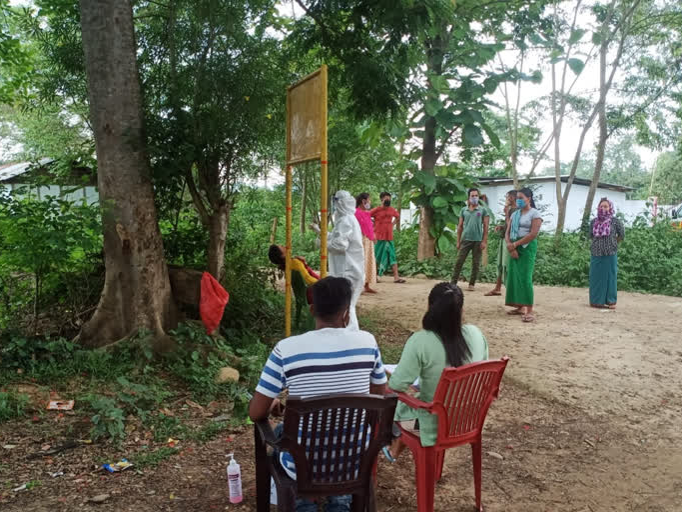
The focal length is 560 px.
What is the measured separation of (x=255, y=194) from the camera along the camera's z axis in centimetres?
687

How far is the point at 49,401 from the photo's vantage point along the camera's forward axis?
13.5ft

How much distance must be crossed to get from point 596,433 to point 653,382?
1.51 meters

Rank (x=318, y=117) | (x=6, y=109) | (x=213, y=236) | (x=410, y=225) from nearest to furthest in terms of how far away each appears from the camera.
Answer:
(x=318, y=117), (x=213, y=236), (x=410, y=225), (x=6, y=109)

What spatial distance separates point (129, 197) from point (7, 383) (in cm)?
173

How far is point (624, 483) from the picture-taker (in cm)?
331

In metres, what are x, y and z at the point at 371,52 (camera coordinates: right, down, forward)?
(0.34, -2.20, 6.04)

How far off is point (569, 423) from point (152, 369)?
3.36 m

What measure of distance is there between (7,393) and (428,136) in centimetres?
1045

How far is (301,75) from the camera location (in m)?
6.68

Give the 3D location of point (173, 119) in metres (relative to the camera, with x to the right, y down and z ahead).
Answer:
(-1.63, -1.33, 5.47)

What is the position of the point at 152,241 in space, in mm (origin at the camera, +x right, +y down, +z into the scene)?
(-1693, -130, 5047)

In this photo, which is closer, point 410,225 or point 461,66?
point 461,66

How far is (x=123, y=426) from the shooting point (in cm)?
383

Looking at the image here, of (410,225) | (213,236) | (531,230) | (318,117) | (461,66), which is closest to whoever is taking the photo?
(318,117)

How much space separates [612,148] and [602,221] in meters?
53.3

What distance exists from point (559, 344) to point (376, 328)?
7.02 feet

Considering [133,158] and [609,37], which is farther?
[609,37]

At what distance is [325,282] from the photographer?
8.00 feet

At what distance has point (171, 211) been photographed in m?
6.00

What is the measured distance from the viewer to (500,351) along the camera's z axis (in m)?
6.02

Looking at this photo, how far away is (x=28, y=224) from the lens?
4728 millimetres

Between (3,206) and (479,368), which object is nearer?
(479,368)
